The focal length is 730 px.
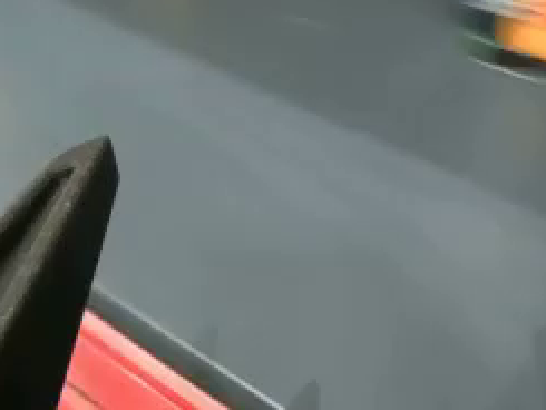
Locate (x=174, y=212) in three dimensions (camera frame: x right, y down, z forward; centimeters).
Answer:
(-3.7, 0.3, 28.6)

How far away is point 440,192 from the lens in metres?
0.286

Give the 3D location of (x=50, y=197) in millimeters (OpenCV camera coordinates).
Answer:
(-32, -1, 109)

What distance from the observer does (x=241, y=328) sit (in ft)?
0.814

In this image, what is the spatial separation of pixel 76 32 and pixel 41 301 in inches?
11.98

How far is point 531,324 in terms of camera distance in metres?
0.243

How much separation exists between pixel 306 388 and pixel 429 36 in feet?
0.668

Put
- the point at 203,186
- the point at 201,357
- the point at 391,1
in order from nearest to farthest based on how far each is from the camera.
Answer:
the point at 201,357 < the point at 203,186 < the point at 391,1

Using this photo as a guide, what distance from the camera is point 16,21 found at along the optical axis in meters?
0.385

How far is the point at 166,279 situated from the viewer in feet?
0.864

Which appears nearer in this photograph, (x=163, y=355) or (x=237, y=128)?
(x=163, y=355)

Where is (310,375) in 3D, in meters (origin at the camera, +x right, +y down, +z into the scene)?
(0.012, 0.054, 0.235)

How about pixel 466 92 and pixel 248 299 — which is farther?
pixel 466 92

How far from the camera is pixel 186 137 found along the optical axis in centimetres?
31.6

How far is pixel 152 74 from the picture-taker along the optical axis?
34.8 centimetres

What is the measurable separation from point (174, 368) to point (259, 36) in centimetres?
18.5

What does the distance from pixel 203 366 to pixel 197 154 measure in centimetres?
10.0

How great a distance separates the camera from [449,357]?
23.6cm

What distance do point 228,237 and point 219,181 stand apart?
0.030 meters

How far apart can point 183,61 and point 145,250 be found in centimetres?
11.8

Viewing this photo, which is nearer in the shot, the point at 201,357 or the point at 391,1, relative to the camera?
the point at 201,357

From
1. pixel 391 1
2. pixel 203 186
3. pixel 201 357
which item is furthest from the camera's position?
pixel 391 1

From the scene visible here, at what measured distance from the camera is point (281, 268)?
26.4 centimetres
